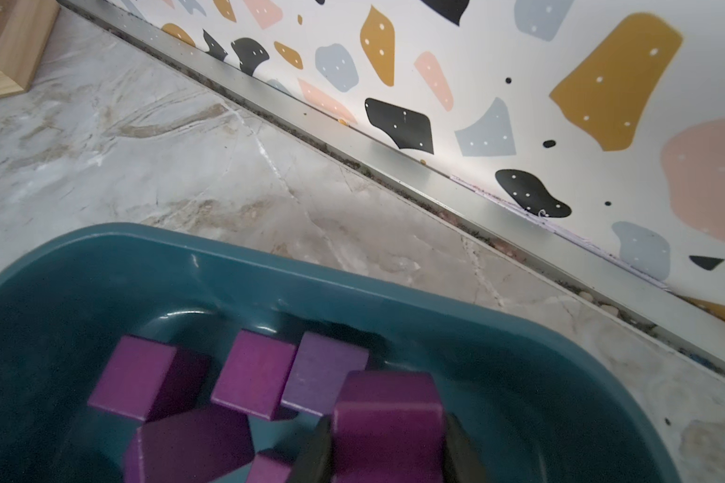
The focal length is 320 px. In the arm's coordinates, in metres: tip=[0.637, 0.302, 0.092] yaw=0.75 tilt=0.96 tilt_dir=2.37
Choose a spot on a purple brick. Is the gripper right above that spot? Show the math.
Purple brick: at (383, 401)
Spot straight below the gripper: (390, 431)
Gap right in the picture ≈ -0.001 m
Gap up in the picture ≈ 0.006 m
Picture right, in the arm's axes = (cos(yaw), sin(yaw)) = (cos(0.75), sin(0.75)) = (0.732, 0.682)
Picture up, in the arm's axes = (-sin(yaw), cos(yaw)) = (-0.682, 0.732)
Move = gap right · picture right + gap up · picture up = -0.001 · (0.732, 0.682) + 0.006 · (-0.682, 0.732) = (-0.005, 0.004) m
Goal = tip + move = (0.637, 0.302) + (-0.005, 0.004) = (0.632, 0.306) m
Length of the move = √((-0.005)² + 0.004²) = 0.006 m
Lined up (within 0.02 m)? 0.006 < 0.02, so yes
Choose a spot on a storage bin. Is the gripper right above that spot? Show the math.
Storage bin: at (529, 377)
Spot straight below the gripper: (390, 431)
Gap right in the picture ≈ 0.052 m
Gap up in the picture ≈ 0.018 m
Picture right, in the arm's axes = (cos(yaw), sin(yaw)) = (cos(0.75), sin(0.75)) = (0.732, 0.682)
Picture up, in the arm's axes = (-sin(yaw), cos(yaw)) = (-0.682, 0.732)
Move = gap right · picture right + gap up · picture up = 0.052 · (0.732, 0.682) + 0.018 · (-0.682, 0.732) = (0.026, 0.049) m
Goal = tip + move = (0.637, 0.302) + (0.026, 0.049) = (0.663, 0.351) m
Length of the move = √(0.026² + 0.049²) = 0.055 m
Lined up (within 0.02 m)? 0.055 ≥ 0.02, so no
